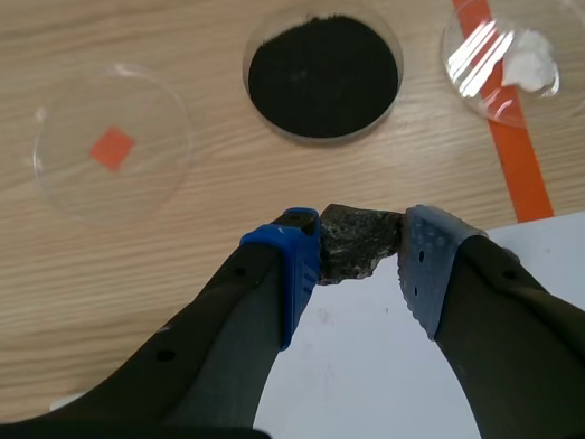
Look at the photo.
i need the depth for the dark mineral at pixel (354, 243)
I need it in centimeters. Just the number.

13.1

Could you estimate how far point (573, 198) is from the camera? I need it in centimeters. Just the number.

22.3

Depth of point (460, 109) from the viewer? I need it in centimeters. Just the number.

24.0

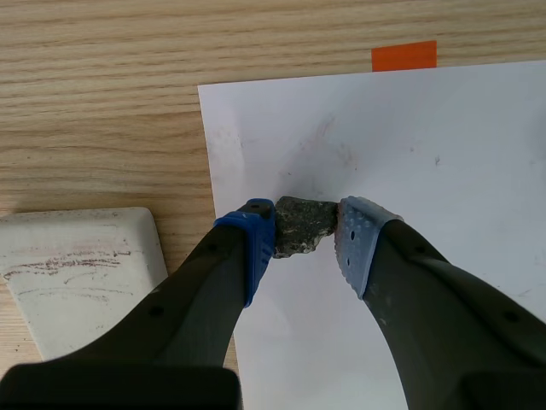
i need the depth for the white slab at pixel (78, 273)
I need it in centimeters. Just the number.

12.8

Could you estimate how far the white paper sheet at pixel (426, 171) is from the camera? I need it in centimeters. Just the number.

11.9

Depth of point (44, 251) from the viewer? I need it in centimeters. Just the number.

12.5

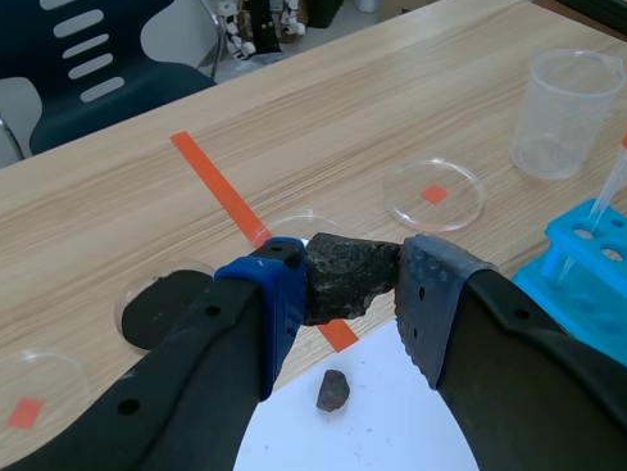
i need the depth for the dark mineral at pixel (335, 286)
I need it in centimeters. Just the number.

14.1

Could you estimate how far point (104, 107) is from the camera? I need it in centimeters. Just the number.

117.0

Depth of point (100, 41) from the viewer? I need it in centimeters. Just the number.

113.0

